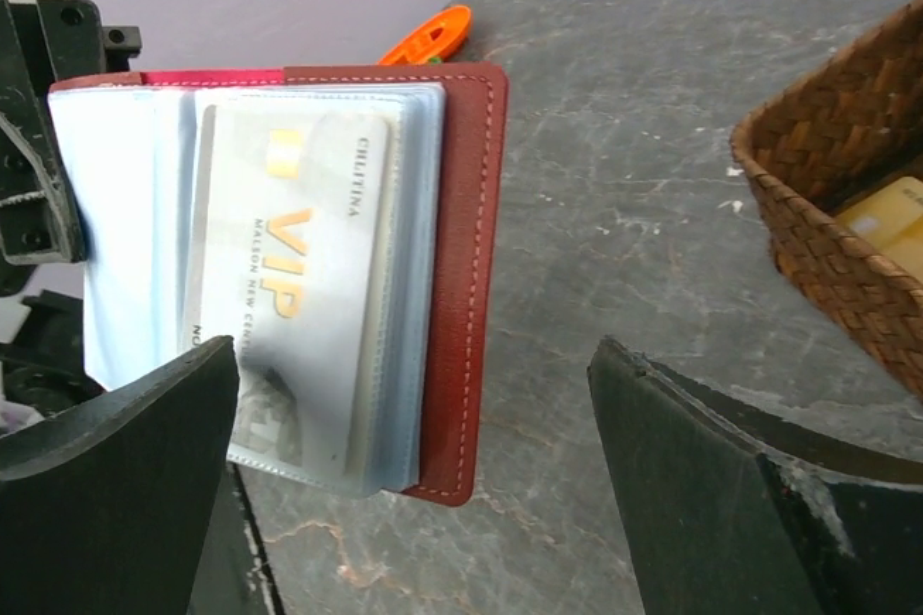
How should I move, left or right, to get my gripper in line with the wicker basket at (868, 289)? right
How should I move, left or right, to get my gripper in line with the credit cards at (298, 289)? left
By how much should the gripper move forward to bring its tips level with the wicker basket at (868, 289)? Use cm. 4.1 centimetres
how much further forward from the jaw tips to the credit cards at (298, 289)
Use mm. 8 millimetres
